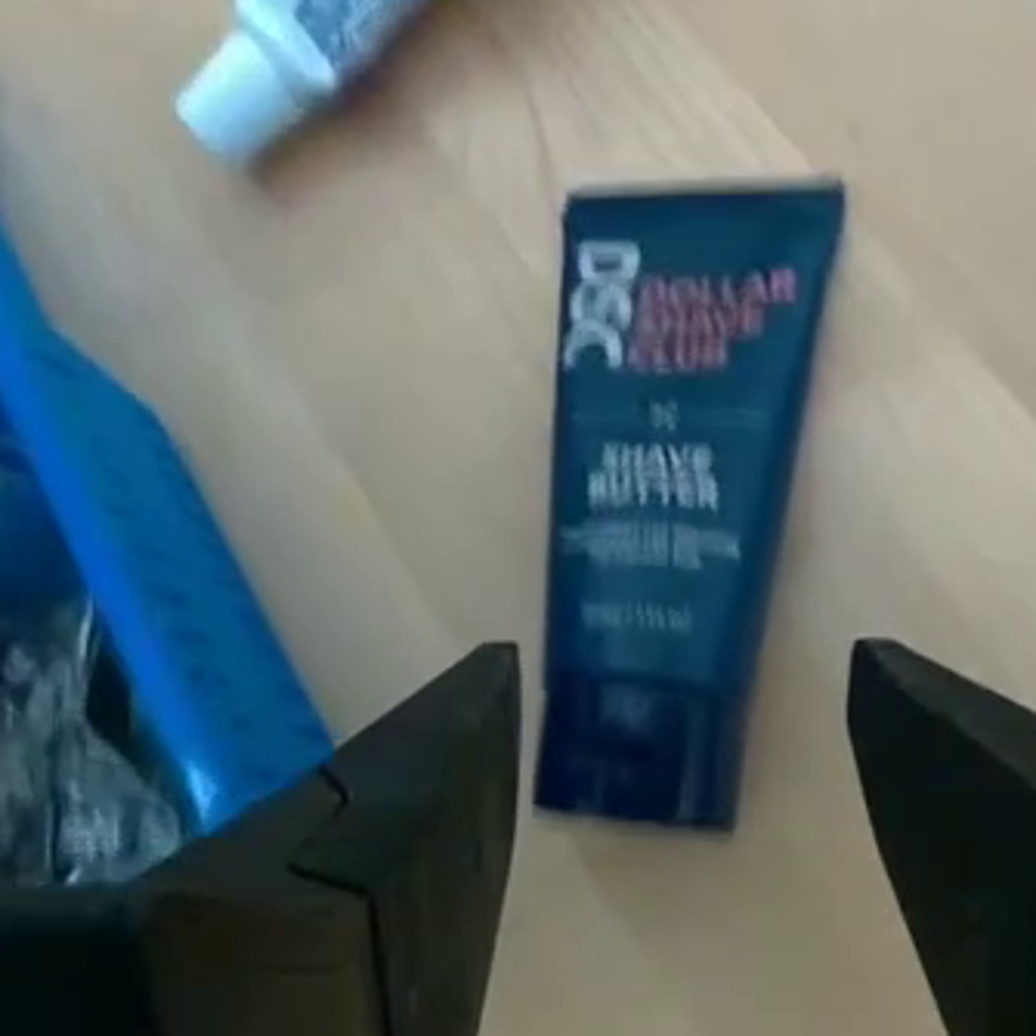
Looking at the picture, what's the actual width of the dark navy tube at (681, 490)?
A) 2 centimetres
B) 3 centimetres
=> B
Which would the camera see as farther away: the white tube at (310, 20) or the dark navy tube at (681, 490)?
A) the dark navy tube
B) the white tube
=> B
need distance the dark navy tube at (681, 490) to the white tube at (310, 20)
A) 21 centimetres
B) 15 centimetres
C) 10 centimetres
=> C
